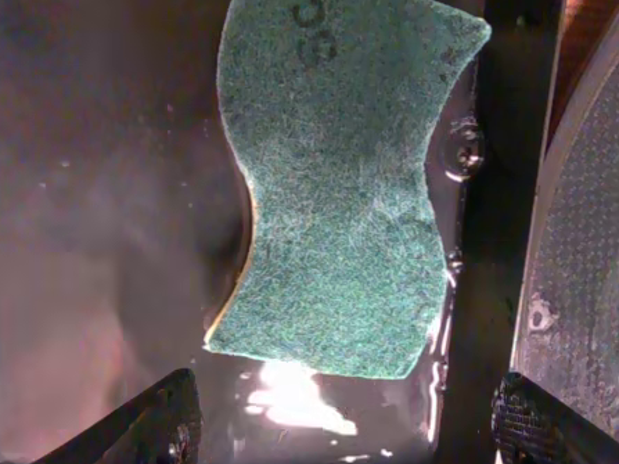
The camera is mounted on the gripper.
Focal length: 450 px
1. Is the spot at pixel (339, 412) in excess of 9.3 centimeters from the lens? Reply YES or NO.
YES
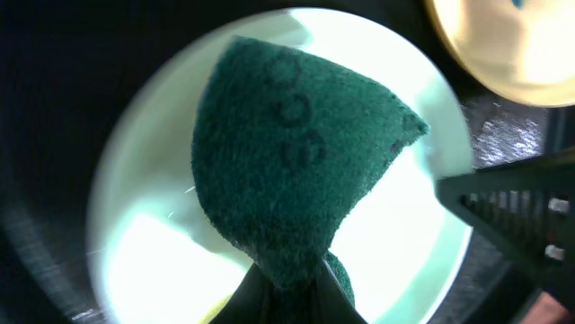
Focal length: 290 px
2. Is the spot at pixel (448, 241) in excess of 10 centimeters from the lens? Reply YES or NO.
YES
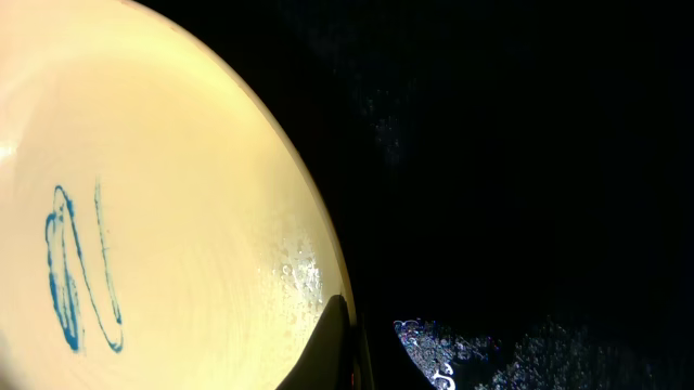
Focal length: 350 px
3. Is the spot at pixel (211, 299) in excess of 20 centimeters from the lens? Reply YES or NO.
NO
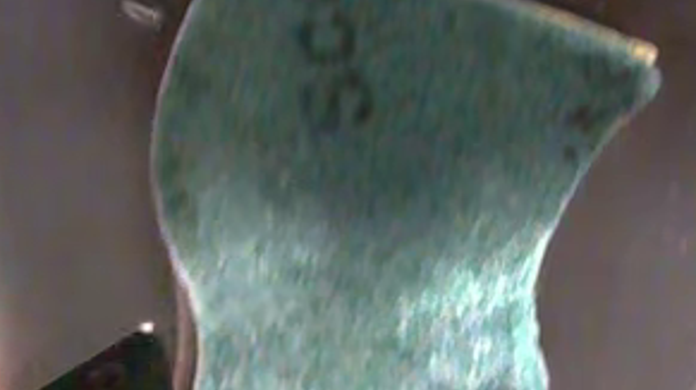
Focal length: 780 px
4. Is the spot at pixel (441, 161) in excess of 20 centimeters from the lens? Reply YES or NO.
NO
